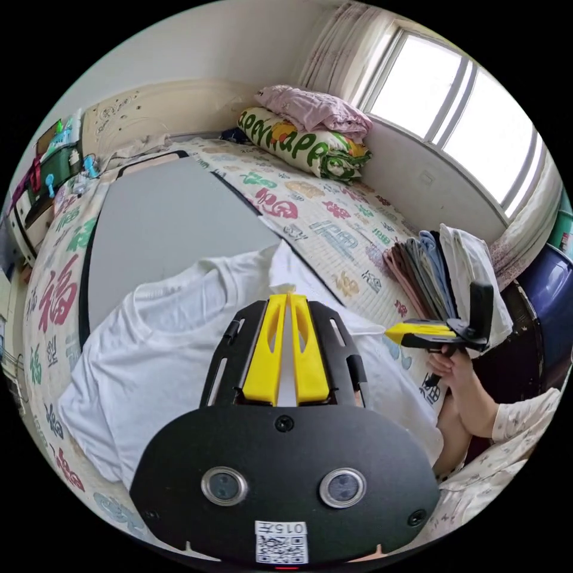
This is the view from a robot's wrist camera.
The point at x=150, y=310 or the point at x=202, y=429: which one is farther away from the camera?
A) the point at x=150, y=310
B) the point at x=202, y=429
A) the point at x=150, y=310
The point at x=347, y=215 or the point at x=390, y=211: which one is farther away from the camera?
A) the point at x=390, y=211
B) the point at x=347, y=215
A) the point at x=390, y=211
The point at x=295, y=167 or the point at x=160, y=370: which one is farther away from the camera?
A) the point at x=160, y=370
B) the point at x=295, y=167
B) the point at x=295, y=167
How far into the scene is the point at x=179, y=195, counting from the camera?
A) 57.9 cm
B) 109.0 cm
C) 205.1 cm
A) 57.9 cm
